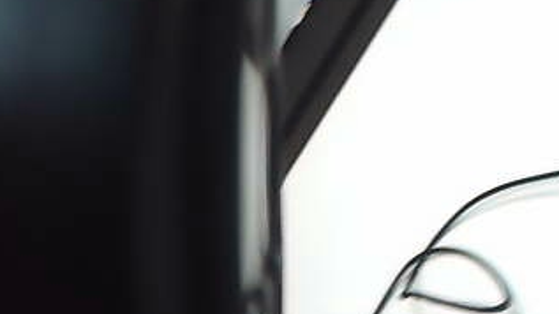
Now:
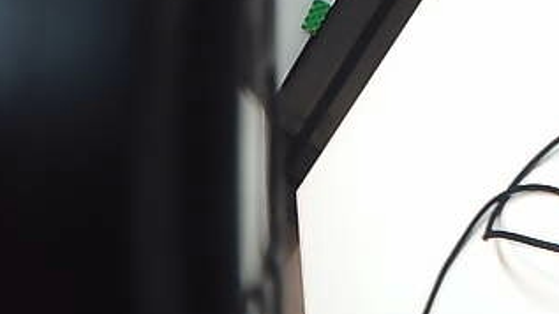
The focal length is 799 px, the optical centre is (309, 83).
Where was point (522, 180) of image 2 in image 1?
[436, 244]
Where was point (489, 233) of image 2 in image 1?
[406, 293]
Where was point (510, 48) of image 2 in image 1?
[424, 127]
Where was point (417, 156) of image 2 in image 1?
[342, 227]
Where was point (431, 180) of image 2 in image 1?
[355, 250]
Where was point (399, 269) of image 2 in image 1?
out of view
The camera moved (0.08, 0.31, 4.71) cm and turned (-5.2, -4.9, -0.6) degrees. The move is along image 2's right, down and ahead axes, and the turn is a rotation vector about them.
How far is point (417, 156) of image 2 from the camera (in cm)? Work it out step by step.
Same point in image 1: (342, 227)
Lens distortion: small
Corrected for the turn = (342, 227) rotated by (5.2, 4.9, 0.6) degrees = (409, 155)
Parallax in x = 409 - 417 = -8 px, too small to triangulate
Estimated depth ~ 61.0 cm
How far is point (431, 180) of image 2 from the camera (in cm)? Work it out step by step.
Same point in image 1: (355, 250)
Lens distortion: small
Corrected for the turn = (355, 250) rotated by (5.2, 4.9, 0.6) degrees = (422, 177)
Parallax in x = 422 - 431 = -9 px, too small to triangulate
Estimated depth ~ 56.4 cm
